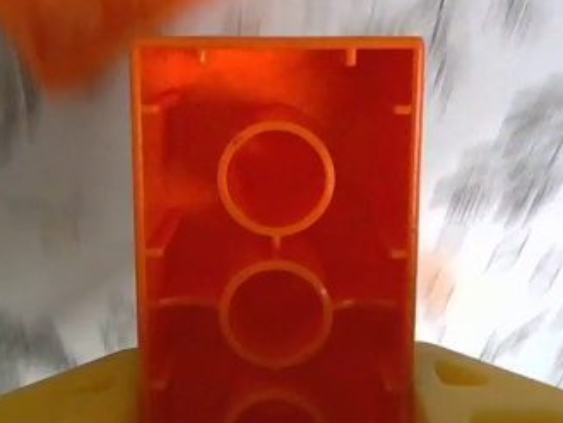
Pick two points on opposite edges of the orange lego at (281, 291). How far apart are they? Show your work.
Real size ≈ 3.2 cm
Opposite edges: (139, 291), (413, 291)
Size in pixels = 413 - 139 = 274 px
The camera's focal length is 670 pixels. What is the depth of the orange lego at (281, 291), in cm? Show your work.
Distance from the camera = focal length * real size / size in pixels = 670 * 3.2 / 274 = 7.8 cm
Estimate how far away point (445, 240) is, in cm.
16.4
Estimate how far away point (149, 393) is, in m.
0.078
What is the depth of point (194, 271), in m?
0.085
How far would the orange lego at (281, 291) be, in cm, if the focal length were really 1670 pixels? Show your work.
Distance from the camera = focal length * real size / size in pixels = 1670 * 3.2 / 274 = 19.5 cm
